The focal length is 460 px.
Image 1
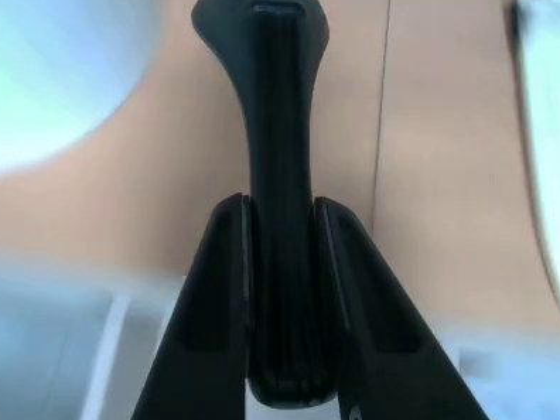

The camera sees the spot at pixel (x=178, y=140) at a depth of twenty-seven centimetres.
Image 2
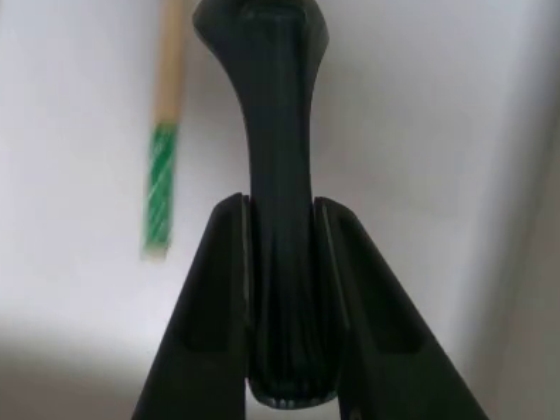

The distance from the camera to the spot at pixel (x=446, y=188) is twenty-seven centimetres.
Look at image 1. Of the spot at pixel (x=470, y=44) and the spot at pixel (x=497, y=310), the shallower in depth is the spot at pixel (x=497, y=310).
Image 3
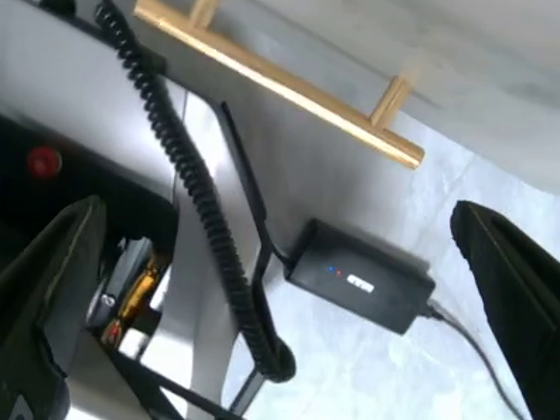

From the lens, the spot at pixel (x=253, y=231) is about forty-four centimetres away.
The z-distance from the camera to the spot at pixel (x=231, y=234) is forty-two centimetres.
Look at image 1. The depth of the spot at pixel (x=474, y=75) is thirty centimetres.
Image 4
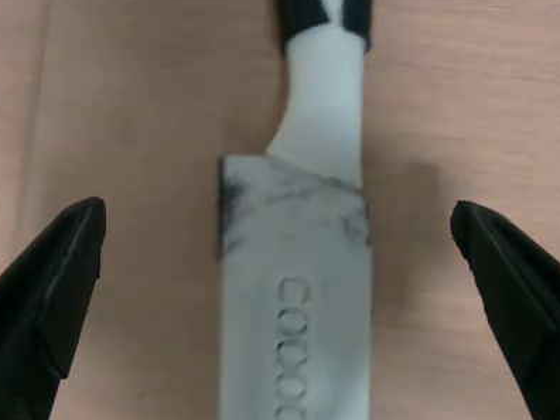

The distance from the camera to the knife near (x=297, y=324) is fifteen centimetres.
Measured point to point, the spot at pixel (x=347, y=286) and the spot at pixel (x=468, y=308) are five centimetres apart.
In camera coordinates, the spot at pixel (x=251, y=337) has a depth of fifteen centimetres.
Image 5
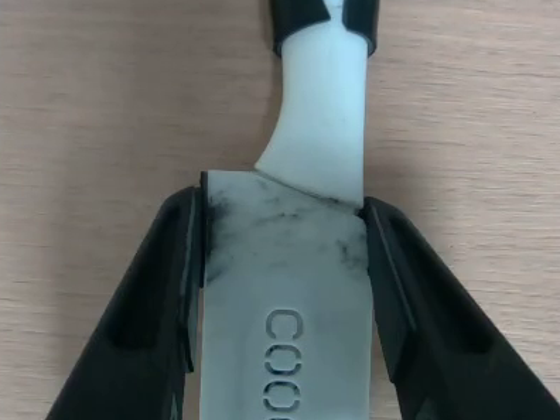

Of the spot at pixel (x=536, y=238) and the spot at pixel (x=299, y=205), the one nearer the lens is the spot at pixel (x=299, y=205).
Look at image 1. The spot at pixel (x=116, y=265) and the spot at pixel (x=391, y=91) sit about nineteen centimetres from each other.
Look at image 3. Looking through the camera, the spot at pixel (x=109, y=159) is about forty-one centimetres away.
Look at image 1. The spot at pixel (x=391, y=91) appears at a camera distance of twenty-nine centimetres.
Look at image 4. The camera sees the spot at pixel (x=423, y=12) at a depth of nineteen centimetres.
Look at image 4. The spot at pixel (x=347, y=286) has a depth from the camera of fifteen centimetres.
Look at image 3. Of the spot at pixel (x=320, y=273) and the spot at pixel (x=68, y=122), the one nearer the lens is the spot at pixel (x=68, y=122).
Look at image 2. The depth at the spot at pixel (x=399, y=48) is twenty-six centimetres.
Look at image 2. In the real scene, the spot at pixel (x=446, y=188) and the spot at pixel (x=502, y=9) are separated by ten centimetres, point to point.
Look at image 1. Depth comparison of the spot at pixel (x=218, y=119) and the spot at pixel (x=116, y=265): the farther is the spot at pixel (x=218, y=119).
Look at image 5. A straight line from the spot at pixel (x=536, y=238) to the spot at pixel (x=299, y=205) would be nine centimetres long.
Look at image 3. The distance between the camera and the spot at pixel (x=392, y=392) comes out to seventy-seven centimetres.
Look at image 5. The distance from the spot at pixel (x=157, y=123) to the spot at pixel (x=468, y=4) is twelve centimetres.
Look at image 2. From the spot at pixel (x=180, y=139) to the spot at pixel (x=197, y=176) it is two centimetres.
